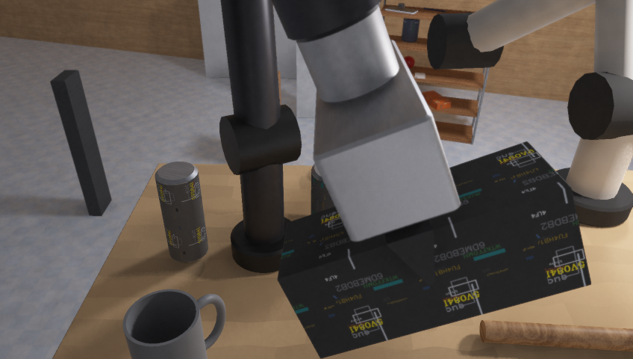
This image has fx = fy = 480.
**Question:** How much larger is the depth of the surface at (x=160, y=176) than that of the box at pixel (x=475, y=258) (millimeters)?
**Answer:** 297

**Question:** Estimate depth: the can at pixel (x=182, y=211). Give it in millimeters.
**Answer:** 611

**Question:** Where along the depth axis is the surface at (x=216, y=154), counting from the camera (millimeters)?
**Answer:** 2520

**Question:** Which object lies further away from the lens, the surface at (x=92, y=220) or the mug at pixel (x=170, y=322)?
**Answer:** surface at (x=92, y=220)

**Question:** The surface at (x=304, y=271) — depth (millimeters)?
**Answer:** 309

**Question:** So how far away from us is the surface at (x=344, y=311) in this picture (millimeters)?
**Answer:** 322

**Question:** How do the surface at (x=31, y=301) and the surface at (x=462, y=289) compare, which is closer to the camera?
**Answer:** surface at (x=462, y=289)

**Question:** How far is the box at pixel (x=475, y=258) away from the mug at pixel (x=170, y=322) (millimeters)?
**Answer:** 334

